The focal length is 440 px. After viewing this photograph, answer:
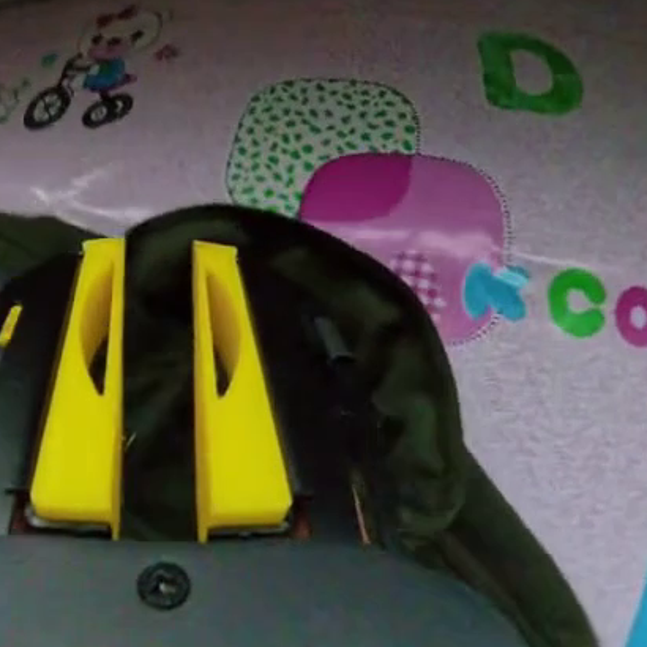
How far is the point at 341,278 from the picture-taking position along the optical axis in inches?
7.16

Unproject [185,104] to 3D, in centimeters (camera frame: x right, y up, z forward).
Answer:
(-8.5, 14.3, 25.5)

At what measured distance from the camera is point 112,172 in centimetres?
24.6

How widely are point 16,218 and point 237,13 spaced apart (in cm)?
22.4

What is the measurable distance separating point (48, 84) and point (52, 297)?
307 mm

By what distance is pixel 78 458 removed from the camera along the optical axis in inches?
2.32

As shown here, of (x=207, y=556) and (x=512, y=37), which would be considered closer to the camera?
(x=207, y=556)

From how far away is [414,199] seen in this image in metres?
0.233

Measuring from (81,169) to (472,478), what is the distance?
0.287m

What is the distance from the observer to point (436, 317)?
0.718 feet

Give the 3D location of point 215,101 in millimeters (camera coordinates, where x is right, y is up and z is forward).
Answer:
(-64, 142, 255)

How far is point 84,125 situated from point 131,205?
0.087 meters

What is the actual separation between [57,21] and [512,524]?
493mm

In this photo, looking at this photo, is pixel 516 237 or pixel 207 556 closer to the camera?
pixel 207 556

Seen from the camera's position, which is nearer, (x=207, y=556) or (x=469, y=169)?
(x=207, y=556)

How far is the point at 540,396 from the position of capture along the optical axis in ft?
0.687

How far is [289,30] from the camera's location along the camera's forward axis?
26.7 cm

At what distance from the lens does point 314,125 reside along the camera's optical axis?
0.247 m

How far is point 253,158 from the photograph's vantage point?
0.798 feet

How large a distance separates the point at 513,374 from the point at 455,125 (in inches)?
5.47

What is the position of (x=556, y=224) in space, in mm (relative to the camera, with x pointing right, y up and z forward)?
(129, 46, 228)
